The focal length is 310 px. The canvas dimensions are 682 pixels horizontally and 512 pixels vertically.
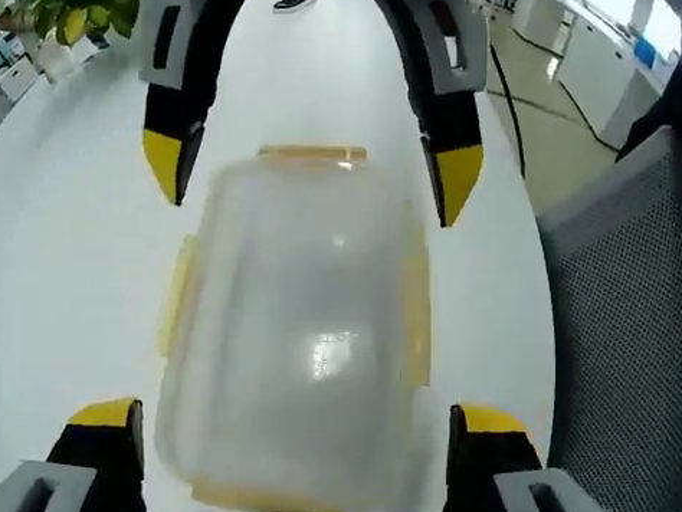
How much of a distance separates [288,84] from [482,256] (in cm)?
27.1

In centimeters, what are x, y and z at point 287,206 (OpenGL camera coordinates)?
(-4.1, 3.8, -23.1)

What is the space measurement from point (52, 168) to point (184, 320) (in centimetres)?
33.8

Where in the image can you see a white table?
(30,284)

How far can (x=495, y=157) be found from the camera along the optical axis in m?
0.267

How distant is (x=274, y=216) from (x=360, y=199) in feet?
0.223

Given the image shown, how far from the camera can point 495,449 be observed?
2.65 inches

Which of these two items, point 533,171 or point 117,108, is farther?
point 533,171

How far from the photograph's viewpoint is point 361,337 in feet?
0.623

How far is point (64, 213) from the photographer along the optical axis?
0.230 meters

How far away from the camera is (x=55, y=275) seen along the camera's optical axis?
0.199m

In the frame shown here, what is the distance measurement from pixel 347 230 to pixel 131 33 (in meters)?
0.518

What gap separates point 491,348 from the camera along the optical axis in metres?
0.188

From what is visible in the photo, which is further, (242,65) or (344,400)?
(242,65)

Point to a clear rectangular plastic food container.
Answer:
(297,334)

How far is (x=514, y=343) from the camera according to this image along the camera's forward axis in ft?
0.624

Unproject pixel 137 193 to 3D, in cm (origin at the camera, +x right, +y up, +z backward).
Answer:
(-19.0, 6.2, -23.8)

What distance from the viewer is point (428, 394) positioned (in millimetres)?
175

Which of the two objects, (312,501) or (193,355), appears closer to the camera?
(312,501)
